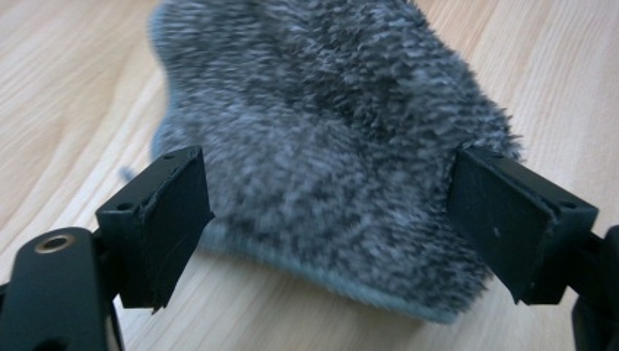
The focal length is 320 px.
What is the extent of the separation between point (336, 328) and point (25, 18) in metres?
0.262

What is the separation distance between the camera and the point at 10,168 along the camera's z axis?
0.156 meters

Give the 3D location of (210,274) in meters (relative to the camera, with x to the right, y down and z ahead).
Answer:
(-0.040, 0.040, 0.130)

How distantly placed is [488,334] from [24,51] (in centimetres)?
28.2

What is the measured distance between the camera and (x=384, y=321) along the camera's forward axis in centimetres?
11.9

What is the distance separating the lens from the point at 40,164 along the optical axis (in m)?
0.156

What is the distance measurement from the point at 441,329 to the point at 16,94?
0.243 meters

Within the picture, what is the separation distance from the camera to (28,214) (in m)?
0.145

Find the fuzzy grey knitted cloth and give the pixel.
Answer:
[329, 139]

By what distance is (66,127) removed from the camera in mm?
164

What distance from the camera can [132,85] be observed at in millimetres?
174

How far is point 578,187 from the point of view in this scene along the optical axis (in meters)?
0.137

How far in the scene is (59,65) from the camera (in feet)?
0.601

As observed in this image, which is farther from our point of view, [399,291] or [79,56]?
[79,56]

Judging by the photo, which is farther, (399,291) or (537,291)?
(399,291)

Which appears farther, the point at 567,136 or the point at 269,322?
the point at 567,136

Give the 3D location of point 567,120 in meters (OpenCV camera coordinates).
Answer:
(0.125, -0.027, 0.152)

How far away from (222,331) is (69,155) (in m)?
0.117
